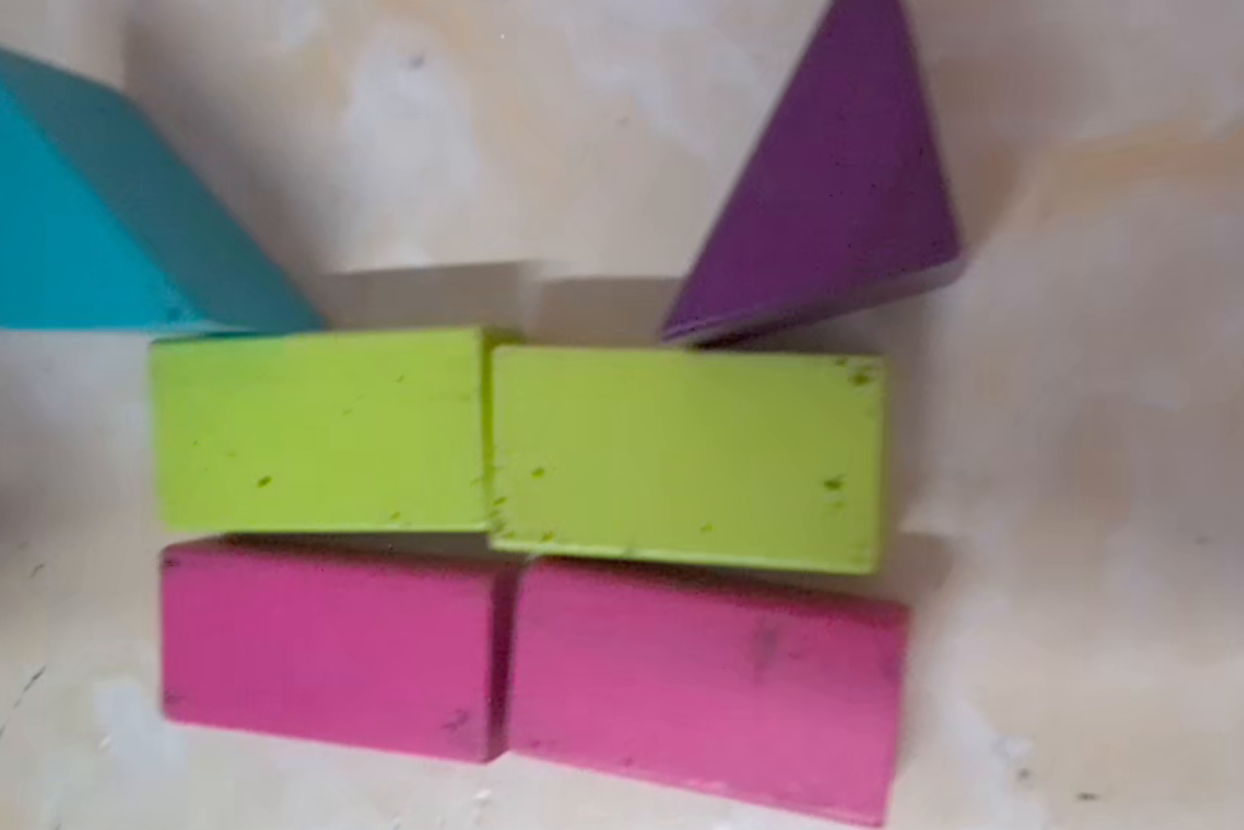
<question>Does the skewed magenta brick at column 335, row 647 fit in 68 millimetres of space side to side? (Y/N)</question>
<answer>Y</answer>
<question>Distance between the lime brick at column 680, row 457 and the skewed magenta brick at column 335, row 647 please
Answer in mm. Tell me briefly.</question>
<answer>Close to 65 millimetres.</answer>
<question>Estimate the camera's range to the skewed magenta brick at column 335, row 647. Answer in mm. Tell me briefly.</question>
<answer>Depth: 161 millimetres.</answer>
